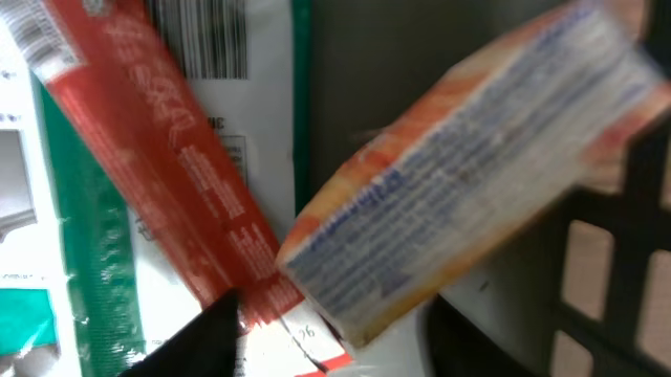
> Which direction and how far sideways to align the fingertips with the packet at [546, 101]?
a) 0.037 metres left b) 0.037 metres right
b
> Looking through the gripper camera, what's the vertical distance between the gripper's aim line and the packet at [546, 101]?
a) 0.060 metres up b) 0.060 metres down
a
